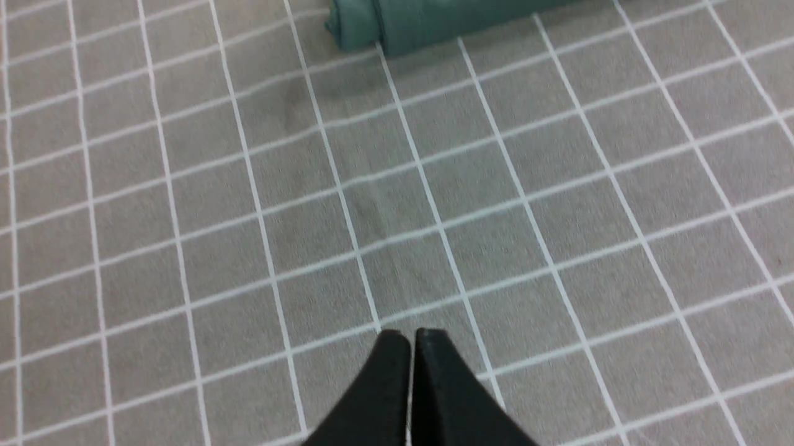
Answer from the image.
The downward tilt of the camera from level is 68 degrees.
